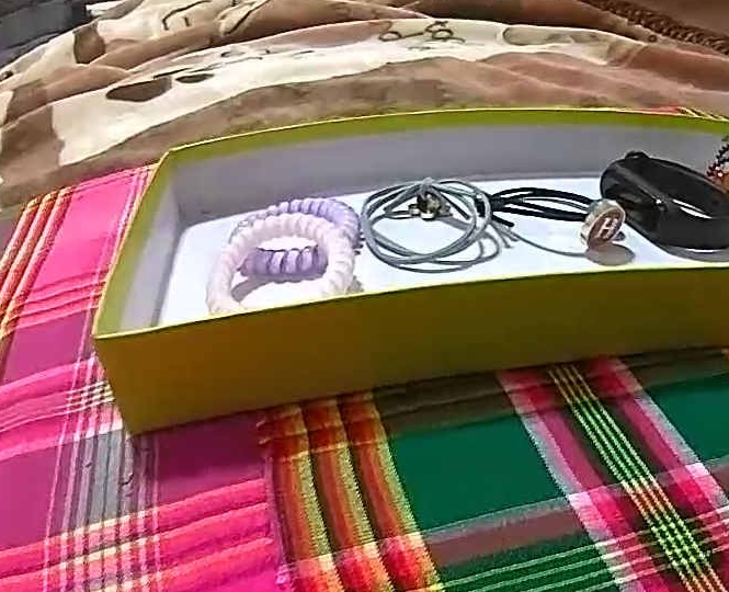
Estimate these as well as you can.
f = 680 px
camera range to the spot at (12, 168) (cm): 62.8
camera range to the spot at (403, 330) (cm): 18.1
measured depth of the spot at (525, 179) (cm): 31.2
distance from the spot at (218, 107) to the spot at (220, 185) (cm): 38.4
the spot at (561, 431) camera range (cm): 17.1
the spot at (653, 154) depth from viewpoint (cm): 31.7
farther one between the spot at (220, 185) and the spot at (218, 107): spot at (218, 107)
